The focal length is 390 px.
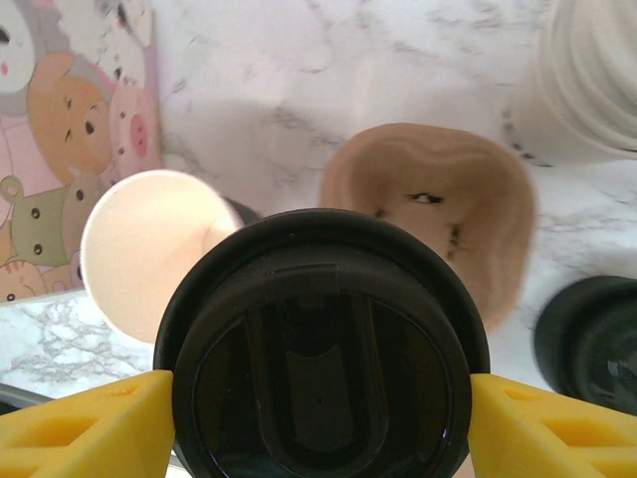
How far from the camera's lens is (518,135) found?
0.230m

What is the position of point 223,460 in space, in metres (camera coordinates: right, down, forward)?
(-0.023, 0.052, 0.093)

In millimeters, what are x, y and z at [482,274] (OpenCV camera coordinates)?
(84, 17, 201)

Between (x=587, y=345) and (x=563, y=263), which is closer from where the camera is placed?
(x=587, y=345)

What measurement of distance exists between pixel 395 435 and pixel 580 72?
0.129 meters

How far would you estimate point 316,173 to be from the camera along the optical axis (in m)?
0.286

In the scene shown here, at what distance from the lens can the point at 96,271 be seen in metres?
0.204

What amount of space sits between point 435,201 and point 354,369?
0.163 meters

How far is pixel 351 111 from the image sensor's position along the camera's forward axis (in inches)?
10.99

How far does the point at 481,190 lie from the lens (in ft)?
0.681

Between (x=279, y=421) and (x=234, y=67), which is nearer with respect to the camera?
(x=279, y=421)

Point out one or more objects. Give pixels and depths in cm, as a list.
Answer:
- black lid (324, 349): 9.0 cm

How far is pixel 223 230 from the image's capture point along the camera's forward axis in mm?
295

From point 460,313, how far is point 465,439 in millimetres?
29

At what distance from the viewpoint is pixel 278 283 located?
85 millimetres

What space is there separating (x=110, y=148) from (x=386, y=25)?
20.3 centimetres

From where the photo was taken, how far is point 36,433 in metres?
0.068

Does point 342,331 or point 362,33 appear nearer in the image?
point 342,331
